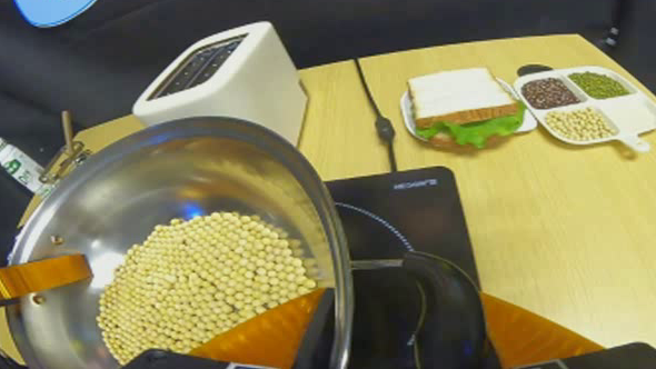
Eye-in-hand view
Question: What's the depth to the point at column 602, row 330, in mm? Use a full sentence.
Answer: In this image, the depth of the point at column 602, row 330 is roughly 147 mm.

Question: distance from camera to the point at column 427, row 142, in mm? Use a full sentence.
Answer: The distance from the camera to the point at column 427, row 142 comes out to 332 mm.

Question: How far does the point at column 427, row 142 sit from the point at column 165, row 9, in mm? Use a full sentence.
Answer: The point at column 427, row 142 lies at a distance from the point at column 165, row 9 of about 627 mm.

